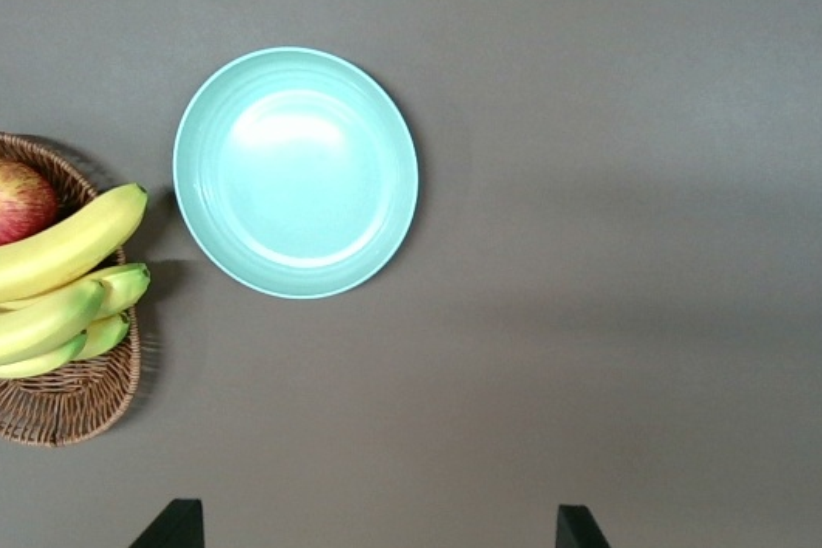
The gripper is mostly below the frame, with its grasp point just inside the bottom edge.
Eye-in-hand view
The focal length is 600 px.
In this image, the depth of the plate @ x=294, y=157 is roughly 49.4 cm.
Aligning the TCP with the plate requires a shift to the left.
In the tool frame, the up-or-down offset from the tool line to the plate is 16.0 cm up.
